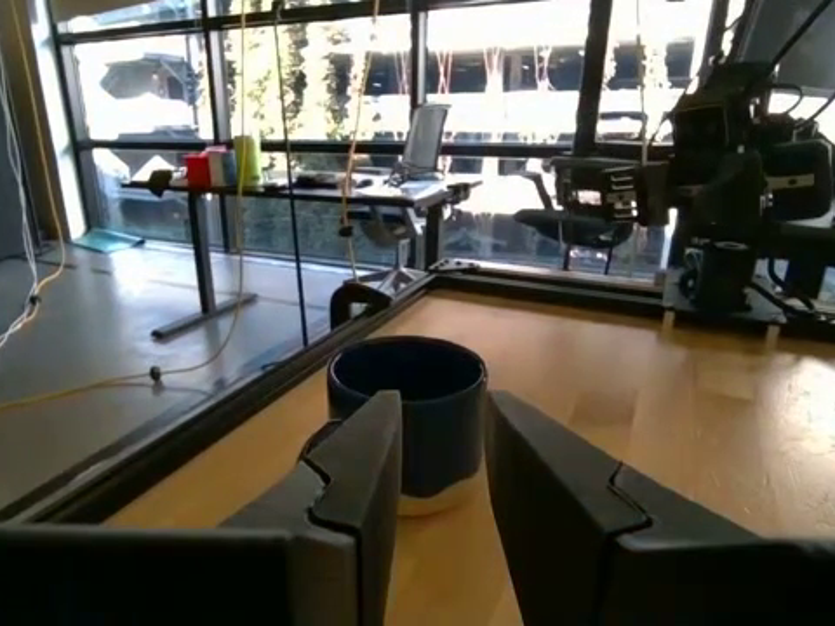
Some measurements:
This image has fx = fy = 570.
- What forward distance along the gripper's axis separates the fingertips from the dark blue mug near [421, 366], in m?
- I'd say 0.293 meters.
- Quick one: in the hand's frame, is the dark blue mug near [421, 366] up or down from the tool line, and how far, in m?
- It's 0.124 meters down.
